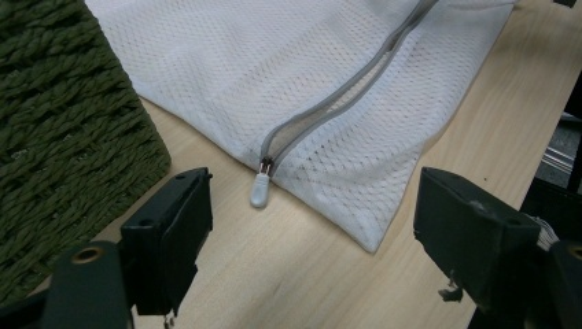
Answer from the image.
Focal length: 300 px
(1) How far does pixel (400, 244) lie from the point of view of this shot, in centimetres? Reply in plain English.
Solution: 17.3 cm from the camera.
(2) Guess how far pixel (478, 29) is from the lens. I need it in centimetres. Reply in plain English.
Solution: I'd say 30.9 cm.
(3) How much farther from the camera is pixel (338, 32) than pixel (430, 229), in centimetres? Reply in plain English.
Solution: About 20.7 cm.
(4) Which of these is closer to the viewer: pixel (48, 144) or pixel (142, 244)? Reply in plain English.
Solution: That's pixel (142, 244).
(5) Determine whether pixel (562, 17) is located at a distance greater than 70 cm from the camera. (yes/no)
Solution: No
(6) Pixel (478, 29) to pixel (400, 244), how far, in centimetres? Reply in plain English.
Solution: Somewhere around 26.7 cm.
